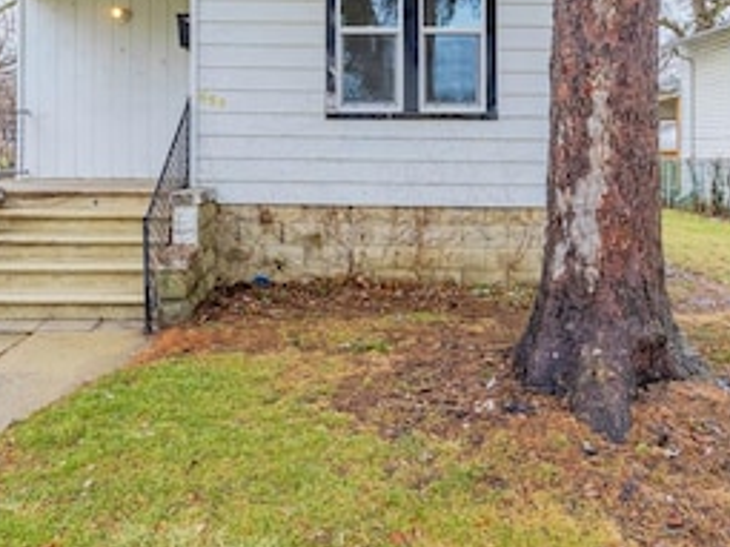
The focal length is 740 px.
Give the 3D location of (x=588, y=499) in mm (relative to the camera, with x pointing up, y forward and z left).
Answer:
(-826, 3050, -841)

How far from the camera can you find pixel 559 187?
372cm

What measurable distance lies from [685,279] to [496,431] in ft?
18.1

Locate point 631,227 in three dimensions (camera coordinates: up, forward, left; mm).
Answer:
(253, 3655, -1276)

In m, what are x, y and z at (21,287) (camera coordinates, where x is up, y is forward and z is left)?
(-0.08, 6.21, 2.92)

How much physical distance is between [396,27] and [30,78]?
15.2 feet

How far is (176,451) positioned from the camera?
11.5 ft

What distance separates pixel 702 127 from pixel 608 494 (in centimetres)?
1630

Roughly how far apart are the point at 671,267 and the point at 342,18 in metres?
5.05

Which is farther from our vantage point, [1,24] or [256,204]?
[1,24]

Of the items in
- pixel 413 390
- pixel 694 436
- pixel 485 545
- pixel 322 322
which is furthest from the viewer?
pixel 322 322

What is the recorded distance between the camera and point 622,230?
365 cm

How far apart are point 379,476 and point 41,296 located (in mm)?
3988

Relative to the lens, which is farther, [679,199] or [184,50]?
[679,199]

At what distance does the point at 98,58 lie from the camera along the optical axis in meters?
8.41

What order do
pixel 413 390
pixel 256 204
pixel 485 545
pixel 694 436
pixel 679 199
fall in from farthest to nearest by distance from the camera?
pixel 679 199, pixel 256 204, pixel 413 390, pixel 694 436, pixel 485 545

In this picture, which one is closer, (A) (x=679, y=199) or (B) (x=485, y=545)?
(B) (x=485, y=545)

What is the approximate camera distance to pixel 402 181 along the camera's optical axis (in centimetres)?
700

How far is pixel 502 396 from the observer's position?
3843mm

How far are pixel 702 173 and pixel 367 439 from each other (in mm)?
15658

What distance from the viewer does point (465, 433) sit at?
3.54m

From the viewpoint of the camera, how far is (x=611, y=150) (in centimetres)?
357

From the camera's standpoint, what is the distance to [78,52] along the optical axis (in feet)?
27.6
